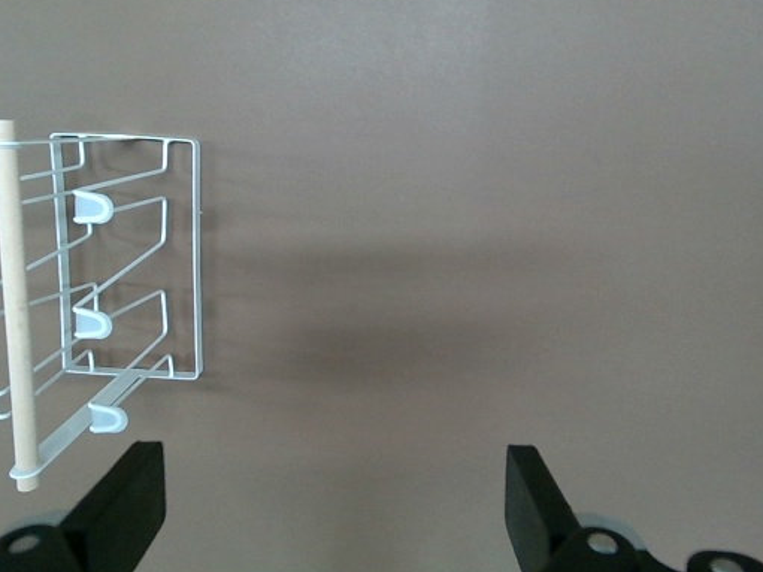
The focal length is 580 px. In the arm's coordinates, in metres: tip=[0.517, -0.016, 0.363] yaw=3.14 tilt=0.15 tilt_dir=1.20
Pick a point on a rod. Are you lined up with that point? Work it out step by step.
Rod: pixel (0, 127)
Where the gripper would land: (384, 213)
Offset right in the picture: about -0.215 m
Offset up in the picture: about 0.089 m
Picture right, in the arm's axes = (cos(yaw), sin(yaw)) = (cos(3.14), sin(3.14)) = (-1.000, 0.002)
Picture up, in the arm's axes = (-sin(yaw), cos(yaw)) = (-0.002, -1.000)
Move = offset right * picture right + offset up * picture up = -0.215 * (-1.000, 0.002) + 0.089 * (-0.002, -1.000) = (0.215, -0.089) m
New position = tip + move = (0.517, -0.016) + (0.215, -0.089) = (0.732, -0.105) m
Distance to move = sqrt(0.215^2 + (-0.089)^2) = 0.233 m
Lined up (within 0.02 m)? 0.233 >= 0.02, so no
